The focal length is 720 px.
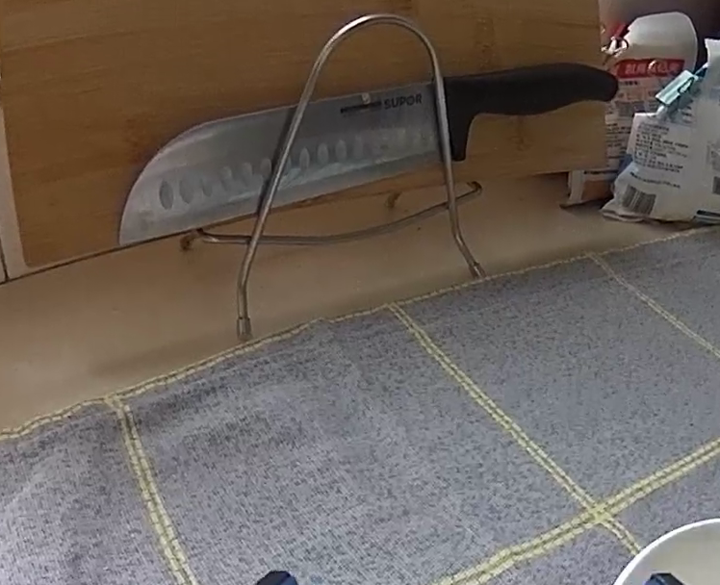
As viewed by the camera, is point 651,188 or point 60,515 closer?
point 60,515

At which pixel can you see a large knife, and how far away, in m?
(325, 143), 0.348 m

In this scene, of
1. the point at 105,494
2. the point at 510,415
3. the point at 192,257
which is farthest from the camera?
the point at 192,257

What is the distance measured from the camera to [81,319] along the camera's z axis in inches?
14.21

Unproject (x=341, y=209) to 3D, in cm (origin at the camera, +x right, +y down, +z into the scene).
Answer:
(-1.3, -5.5, 47.0)

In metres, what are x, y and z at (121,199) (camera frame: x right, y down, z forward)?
(-0.108, -0.044, 0.311)

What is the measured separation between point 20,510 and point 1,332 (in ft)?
0.441

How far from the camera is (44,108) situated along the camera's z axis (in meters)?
0.289

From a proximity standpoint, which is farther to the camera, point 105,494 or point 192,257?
point 192,257

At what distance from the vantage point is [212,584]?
23.2 centimetres

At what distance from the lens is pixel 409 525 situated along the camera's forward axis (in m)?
0.256

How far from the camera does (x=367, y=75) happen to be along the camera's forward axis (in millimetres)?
352

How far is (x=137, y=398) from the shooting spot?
0.307 meters

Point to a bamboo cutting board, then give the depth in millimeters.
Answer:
(296,10), 336 millimeters

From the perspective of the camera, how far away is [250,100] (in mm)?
332

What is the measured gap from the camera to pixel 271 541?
249 millimetres

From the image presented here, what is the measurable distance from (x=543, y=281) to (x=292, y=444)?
0.646 feet

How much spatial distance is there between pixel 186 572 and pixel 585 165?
0.347 meters

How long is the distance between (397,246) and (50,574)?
0.280m
